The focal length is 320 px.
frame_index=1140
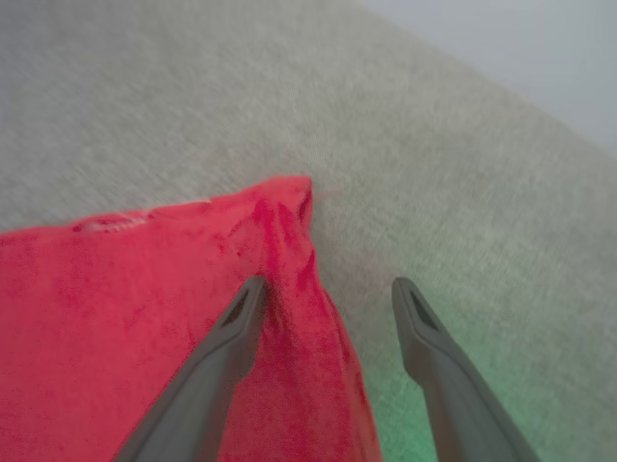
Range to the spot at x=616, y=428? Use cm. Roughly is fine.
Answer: 10 cm
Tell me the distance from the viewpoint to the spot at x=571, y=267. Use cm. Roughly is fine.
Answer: 12 cm
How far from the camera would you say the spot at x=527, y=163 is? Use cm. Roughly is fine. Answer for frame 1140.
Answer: 13 cm
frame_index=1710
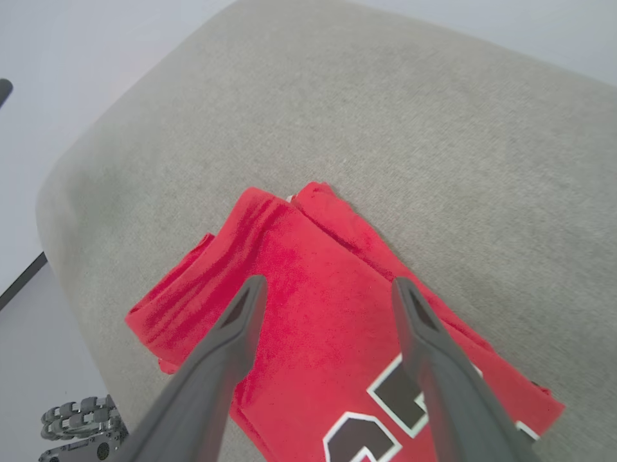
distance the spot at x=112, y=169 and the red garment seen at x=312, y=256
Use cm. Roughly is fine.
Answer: 34 cm
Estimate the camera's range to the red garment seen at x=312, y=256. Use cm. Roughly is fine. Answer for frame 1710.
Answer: 20 cm
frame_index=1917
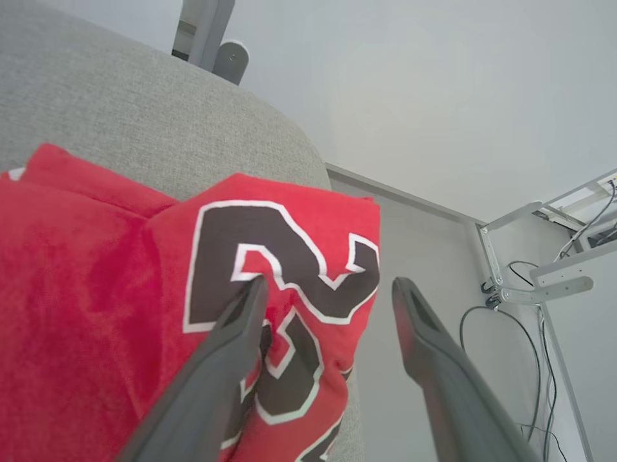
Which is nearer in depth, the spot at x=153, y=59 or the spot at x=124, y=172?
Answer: the spot at x=124, y=172
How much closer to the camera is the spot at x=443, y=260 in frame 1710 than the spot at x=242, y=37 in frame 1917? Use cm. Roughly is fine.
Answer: 22 cm
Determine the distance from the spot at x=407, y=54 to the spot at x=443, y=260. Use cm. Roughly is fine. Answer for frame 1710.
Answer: 24 cm
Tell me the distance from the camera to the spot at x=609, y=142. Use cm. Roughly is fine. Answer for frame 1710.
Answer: 22 cm
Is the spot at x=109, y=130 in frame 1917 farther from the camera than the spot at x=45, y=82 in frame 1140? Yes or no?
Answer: yes
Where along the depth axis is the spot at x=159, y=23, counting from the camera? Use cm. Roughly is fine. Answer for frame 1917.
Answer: 37 cm
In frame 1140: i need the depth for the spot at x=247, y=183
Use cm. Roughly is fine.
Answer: 13 cm
